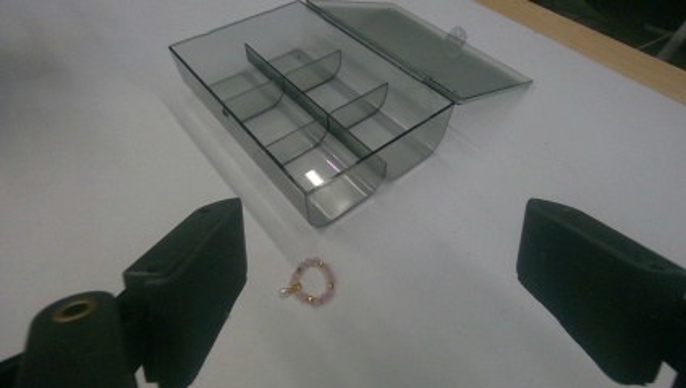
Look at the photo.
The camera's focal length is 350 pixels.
pixel of the box ... x=313, y=113
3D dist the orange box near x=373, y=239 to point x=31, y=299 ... not found
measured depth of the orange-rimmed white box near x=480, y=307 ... not found
